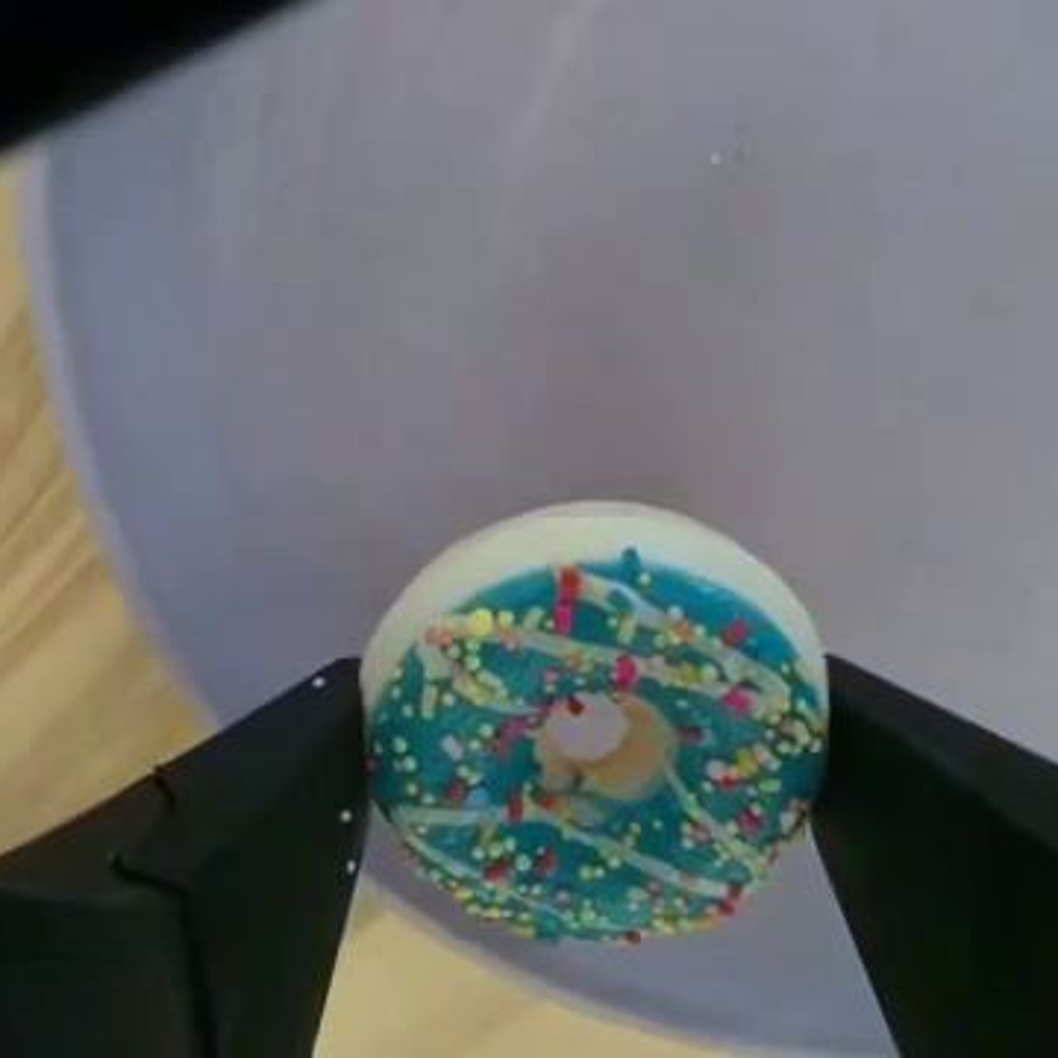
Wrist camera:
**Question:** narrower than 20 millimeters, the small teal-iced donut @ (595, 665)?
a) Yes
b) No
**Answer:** b) No

